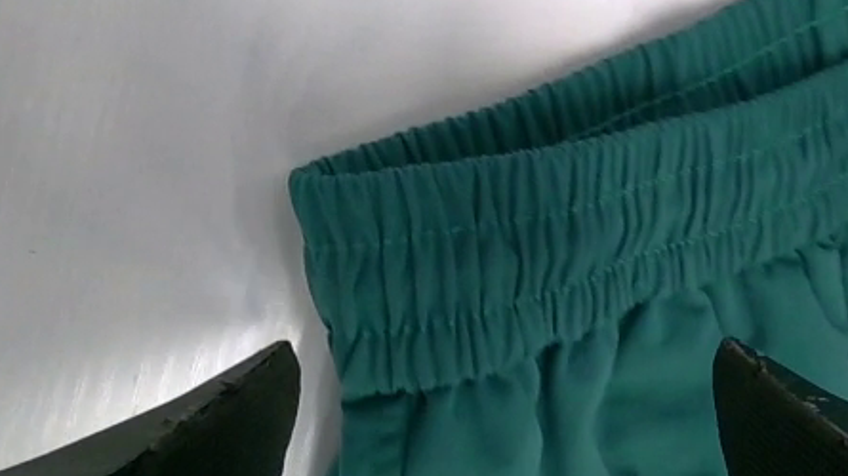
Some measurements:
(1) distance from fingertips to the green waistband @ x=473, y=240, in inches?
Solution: ~0.9 in
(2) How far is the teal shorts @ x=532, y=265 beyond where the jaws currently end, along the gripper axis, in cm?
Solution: ~2.0 cm
